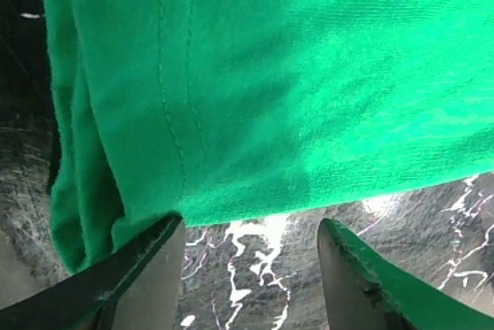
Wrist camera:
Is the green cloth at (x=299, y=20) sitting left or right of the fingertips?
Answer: right
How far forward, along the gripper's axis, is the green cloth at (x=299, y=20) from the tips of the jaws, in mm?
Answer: 14
